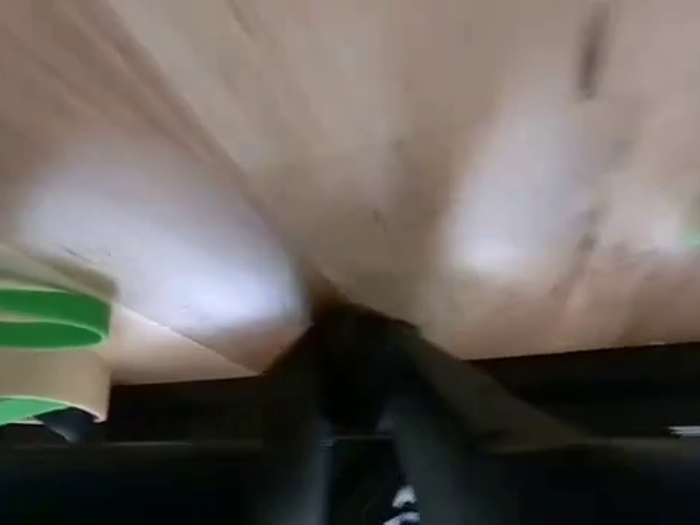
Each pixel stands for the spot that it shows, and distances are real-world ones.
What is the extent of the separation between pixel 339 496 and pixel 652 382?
0.09 m

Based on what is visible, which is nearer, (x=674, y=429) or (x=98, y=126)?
(x=98, y=126)

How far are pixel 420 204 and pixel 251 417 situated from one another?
0.04m

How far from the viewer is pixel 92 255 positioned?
0.07 metres

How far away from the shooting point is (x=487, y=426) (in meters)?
0.06

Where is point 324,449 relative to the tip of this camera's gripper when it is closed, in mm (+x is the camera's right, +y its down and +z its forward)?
(-8, 14, -25)

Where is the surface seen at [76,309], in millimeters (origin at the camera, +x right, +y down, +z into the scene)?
(-52, 9, 87)

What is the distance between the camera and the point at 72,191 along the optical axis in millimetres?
58

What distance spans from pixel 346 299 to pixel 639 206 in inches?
1.99

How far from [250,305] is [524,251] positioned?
53mm

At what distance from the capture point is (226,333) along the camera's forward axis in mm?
112

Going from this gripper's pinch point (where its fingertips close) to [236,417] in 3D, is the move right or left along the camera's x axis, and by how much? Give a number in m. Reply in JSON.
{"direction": "left", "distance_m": 0.019}

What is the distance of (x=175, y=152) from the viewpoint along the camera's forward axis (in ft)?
0.17

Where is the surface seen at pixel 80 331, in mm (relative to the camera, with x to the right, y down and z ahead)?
(-56, 14, 95)

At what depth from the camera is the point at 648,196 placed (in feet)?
0.21

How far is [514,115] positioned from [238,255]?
4.6 cm

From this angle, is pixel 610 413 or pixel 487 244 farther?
pixel 610 413

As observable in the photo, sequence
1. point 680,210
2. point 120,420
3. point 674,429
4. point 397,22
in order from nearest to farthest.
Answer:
point 397,22 < point 680,210 < point 674,429 < point 120,420

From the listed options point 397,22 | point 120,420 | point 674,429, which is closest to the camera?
point 397,22

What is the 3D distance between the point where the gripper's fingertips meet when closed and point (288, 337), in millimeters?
19

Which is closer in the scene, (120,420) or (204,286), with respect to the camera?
(204,286)

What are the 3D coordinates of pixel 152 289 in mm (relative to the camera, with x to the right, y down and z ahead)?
(-37, 5, 87)

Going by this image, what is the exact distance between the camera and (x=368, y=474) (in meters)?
0.14

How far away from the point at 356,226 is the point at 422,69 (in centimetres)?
2.8

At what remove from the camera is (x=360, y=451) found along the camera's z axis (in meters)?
0.14

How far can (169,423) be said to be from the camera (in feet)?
0.53

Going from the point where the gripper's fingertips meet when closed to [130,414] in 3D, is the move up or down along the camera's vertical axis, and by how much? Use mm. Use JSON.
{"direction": "down", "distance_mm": 35}
